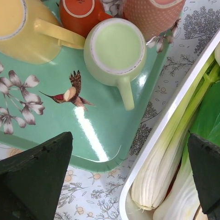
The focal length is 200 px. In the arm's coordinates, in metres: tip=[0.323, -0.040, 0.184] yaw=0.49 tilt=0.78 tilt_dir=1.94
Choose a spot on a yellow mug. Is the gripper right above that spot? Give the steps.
Yellow mug: pixel (0, 23)
Where the gripper would land: (117, 113)
Error right in the picture ≈ -0.117 m
Error up in the picture ≈ 0.099 m
Picture right, in the arm's axes = (cos(yaw), sin(yaw)) = (cos(0.49), sin(0.49)) = (0.882, 0.471)
Picture up, in the arm's axes = (-sin(yaw), cos(yaw)) = (-0.471, 0.882)
Move = error right × picture right + error up × picture up = -0.117 × (0.882, 0.471) + 0.099 × (-0.471, 0.882) = (-0.150, 0.032) m
Goal = tip + move = (0.323, -0.040) + (-0.150, 0.032) = (0.173, -0.008) m
Length of the move = √((-0.150)² + 0.032²) = 0.153 m
Lined up (within 0.02 m)? 0.153 ≥ 0.02, so no
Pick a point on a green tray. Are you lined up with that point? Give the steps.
Green tray: pixel (51, 124)
Where the gripper would land: (117, 113)
Error right in the picture ≈ -0.104 m
Error up in the picture ≈ -0.016 m
Picture right, in the arm's axes = (cos(yaw), sin(yaw)) = (cos(0.49), sin(0.49)) = (0.882, 0.471)
Picture up, in the arm's axes = (-sin(yaw), cos(yaw)) = (-0.471, 0.882)
Move = error right × picture right + error up × picture up = -0.104 × (0.882, 0.471) + (-0.016) × (-0.471, 0.882) = (-0.084, -0.063) m
Goal = tip + move = (0.323, -0.040) + (-0.084, -0.063) = (0.239, -0.103) m
Length of the move = √((-0.084)² + (-0.063)²) = 0.105 m
Lined up (within 0.02 m)? 0.105 ≥ 0.02, so no
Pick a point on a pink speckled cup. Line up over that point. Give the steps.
Pink speckled cup: pixel (151, 14)
Where the gripper would land: (117, 113)
Error right in the picture ≈ 0.033 m
Error up in the picture ≈ 0.119 m
Picture right, in the arm's axes = (cos(yaw), sin(yaw)) = (cos(0.49), sin(0.49)) = (0.882, 0.471)
Picture up, in the arm's axes = (-sin(yaw), cos(yaw)) = (-0.471, 0.882)
Move = error right × picture right + error up × picture up = 0.033 × (0.882, 0.471) + 0.119 × (-0.471, 0.882) = (-0.027, 0.121) m
Goal = tip + move = (0.323, -0.040) + (-0.027, 0.121) = (0.296, 0.081) m
Length of the move = √((-0.027)² + 0.121²) = 0.124 m
Lined up before moving (within 0.02 m)? 0.124 ≥ 0.02, so no
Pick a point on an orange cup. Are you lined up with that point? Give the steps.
Orange cup: pixel (83, 14)
Where the gripper would land: (117, 113)
Error right in the picture ≈ -0.045 m
Error up in the picture ≈ 0.128 m
Picture right, in the arm's axes = (cos(yaw), sin(yaw)) = (cos(0.49), sin(0.49)) = (0.882, 0.471)
Picture up, in the arm's axes = (-sin(yaw), cos(yaw)) = (-0.471, 0.882)
Move = error right × picture right + error up × picture up = -0.045 × (0.882, 0.471) + 0.128 × (-0.471, 0.882) = (-0.100, 0.092) m
Goal = tip + move = (0.323, -0.040) + (-0.100, 0.092) = (0.223, 0.052) m
Length of the move = √((-0.100)² + 0.092²) = 0.136 m
Lined up (within 0.02 m)? 0.136 ≥ 0.02, so no
